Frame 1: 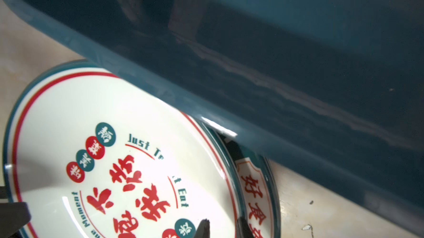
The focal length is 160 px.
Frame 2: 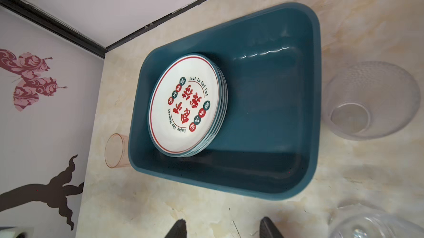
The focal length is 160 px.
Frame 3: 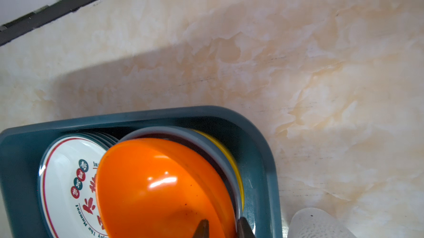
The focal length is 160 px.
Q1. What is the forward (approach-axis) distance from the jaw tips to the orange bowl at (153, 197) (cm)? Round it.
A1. 3 centimetres.

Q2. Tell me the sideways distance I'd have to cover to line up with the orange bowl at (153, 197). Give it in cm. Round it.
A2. Left: 5 centimetres.

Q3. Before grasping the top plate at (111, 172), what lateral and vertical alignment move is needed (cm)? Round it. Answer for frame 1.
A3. Left: 9 centimetres, up: 0 centimetres.

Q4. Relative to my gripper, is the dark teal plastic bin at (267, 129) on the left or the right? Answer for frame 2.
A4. Right.

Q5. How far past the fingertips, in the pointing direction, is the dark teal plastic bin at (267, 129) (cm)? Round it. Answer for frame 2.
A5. 19 centimetres.

